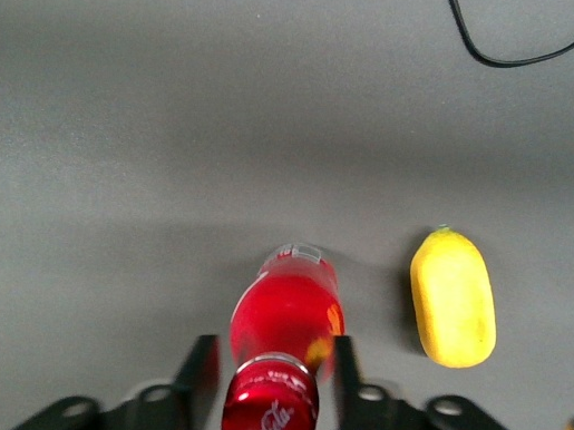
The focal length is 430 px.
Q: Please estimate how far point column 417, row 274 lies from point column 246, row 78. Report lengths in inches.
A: 6.7
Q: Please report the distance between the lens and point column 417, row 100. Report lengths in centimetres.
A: 28.7
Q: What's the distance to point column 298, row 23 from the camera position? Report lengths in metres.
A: 0.287
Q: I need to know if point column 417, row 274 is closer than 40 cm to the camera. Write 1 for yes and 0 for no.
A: 1
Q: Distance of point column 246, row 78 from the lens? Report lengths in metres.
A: 0.291
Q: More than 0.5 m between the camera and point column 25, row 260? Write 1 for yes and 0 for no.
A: 0
